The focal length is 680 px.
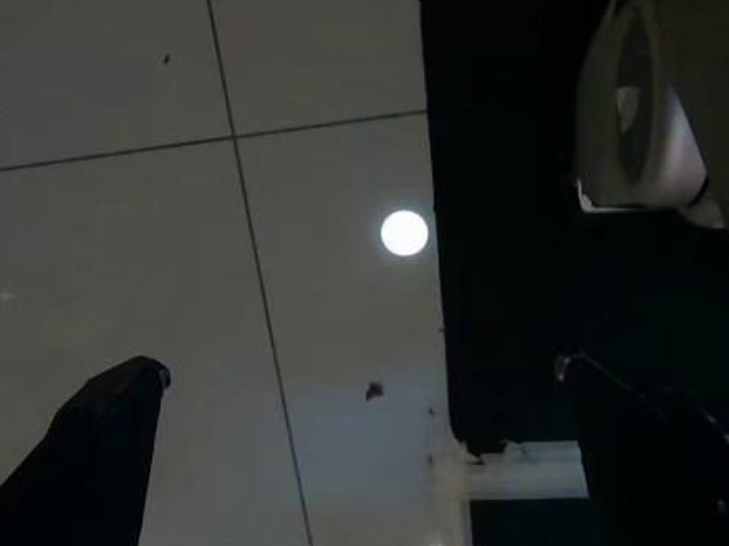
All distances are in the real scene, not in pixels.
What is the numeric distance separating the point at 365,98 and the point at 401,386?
28.3 cm

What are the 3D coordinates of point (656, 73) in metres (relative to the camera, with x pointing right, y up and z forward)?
(0.134, 0.092, 0.319)

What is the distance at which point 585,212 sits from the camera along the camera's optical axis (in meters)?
0.574

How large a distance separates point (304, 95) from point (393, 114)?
0.080 meters

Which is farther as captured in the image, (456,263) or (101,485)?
(456,263)

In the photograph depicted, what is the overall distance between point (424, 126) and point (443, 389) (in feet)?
0.861

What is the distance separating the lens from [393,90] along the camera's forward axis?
0.577 m

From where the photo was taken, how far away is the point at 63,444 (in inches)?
3.24

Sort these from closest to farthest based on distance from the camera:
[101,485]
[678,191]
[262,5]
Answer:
[101,485] < [678,191] < [262,5]

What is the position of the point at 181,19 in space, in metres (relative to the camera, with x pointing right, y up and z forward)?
(-0.160, 0.222, 0.582)

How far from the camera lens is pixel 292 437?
28.11 inches

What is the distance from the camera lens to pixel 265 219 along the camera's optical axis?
63.2 cm

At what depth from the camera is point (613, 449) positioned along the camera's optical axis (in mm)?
95

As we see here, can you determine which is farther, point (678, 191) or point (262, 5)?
point (262, 5)

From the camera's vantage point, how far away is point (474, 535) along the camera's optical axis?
2.378 ft

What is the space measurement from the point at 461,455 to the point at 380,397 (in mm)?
102

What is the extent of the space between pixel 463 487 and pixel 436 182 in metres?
0.323

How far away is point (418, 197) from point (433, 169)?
0.029 metres

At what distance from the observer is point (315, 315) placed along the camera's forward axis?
66.0 centimetres

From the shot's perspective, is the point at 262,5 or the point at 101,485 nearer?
the point at 101,485

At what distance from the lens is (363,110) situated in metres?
0.588

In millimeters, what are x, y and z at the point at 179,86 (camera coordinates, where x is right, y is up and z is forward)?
(-167, 169, 602)

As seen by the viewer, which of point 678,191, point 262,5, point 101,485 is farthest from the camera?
point 262,5
